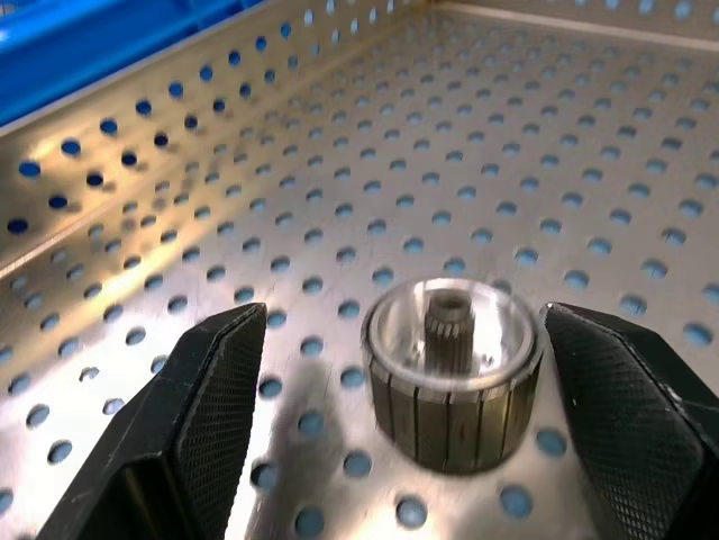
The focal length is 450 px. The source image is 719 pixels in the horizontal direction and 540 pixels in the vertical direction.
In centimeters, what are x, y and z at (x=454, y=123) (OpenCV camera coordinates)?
(4.3, -6.2, 18.5)

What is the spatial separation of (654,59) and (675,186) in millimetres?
87

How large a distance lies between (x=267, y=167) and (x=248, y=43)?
0.059 meters

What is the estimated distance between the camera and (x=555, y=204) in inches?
5.79

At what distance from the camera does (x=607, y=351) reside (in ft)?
0.251

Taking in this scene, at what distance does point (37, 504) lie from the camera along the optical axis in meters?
0.106

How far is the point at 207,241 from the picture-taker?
0.530 feet

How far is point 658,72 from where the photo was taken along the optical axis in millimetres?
186

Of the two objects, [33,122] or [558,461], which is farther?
[33,122]

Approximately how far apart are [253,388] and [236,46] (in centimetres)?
16.0

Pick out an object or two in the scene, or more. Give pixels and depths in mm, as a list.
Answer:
- metal roller (452, 375): 93 mm

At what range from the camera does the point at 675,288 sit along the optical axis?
0.393 ft

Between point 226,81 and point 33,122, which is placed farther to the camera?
point 226,81

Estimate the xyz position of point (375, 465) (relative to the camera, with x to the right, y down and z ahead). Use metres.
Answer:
(0.005, 0.044, 0.100)

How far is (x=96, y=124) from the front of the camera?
0.162 meters

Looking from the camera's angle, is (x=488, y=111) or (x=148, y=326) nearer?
(x=148, y=326)

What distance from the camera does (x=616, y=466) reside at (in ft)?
0.239
